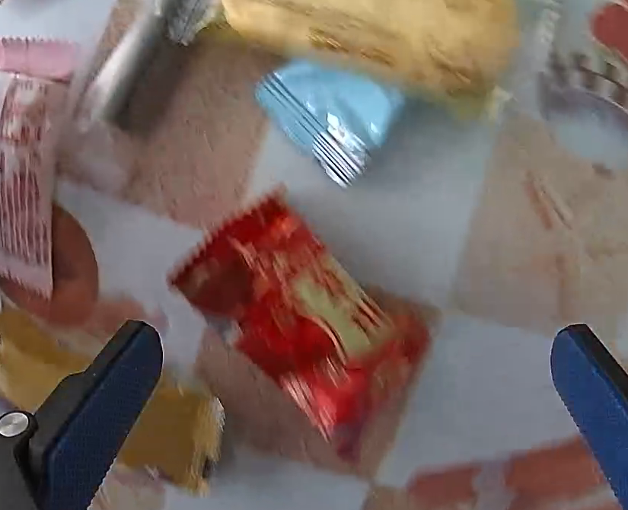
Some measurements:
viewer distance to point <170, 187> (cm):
16
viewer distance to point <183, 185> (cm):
16
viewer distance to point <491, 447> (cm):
16
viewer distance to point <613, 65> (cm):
14
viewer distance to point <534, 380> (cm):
16
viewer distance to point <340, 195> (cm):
15
